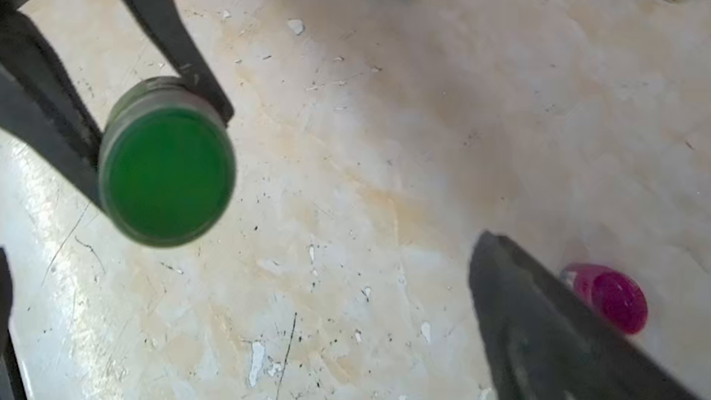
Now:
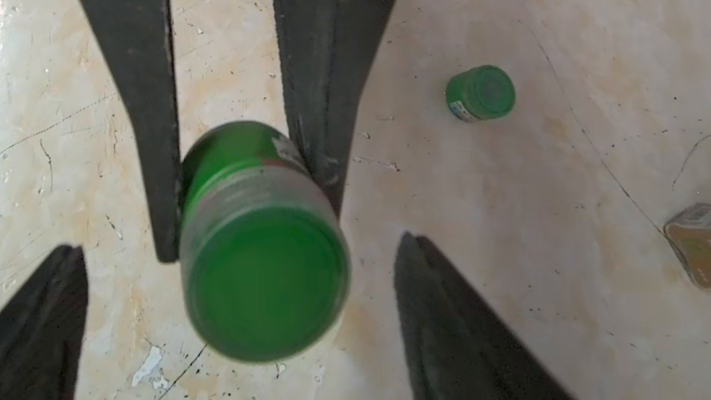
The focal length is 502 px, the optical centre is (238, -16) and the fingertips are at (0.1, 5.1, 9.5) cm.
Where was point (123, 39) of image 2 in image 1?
out of view
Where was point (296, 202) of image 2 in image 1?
[153, 106]
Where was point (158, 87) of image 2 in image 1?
[19, 102]
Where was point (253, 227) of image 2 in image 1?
[131, 143]
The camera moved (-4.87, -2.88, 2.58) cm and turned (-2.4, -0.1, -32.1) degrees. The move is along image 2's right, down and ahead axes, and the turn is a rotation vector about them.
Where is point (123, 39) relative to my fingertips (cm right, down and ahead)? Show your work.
In image 1: out of view, so can't triangulate
Estimated depth: about 9.5 cm
Right of the camera = (x - centre x) * depth / focal length = (123 - 238) * 9.5 / 502 = -2.2 cm
Down from the camera = (y - centre y) * depth / focal length = (39 - (-16)) * 9.5 / 502 = 1.0 cm
From the fingertips = (right, down, depth) - fingertips = (-2.2, 1.0, 9.5) - (0.1, 5.1, 9.5) = (-2.3, -4.1, 0.0) cm
Would the fingertips close on that exact spot? no
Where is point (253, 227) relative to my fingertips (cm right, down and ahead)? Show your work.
In image 1: (131, 143)
Lens distortion: small
Without the rotation = (131, 143) rotated by (2.4, 0.1, 32.1) degrees = (71, 41)
Shift in y = 41 - 227 = -186 px
Pixels from centre = 41 - (-16) = 57 px
Depth = (focal length * move down - pixels from centre * move ahead) / shift = (502 * (-2.88) - 57 * 2.58) / (-186) = (-1445.76 - 147.06) / (-186) = -1592.82 / (-186) = 8.6 cm
Right of the camera: about 0.3 cm
Down from the camera: about 3.9 cm
From the fingertips = (right, down, depth) - fingertips = (0.3, 3.9, 8.6) - (0.1, 5.1, 9.5) = (0.2, -1.2, -0.9) cm
Would the fingertips close on that exact spot? maybe
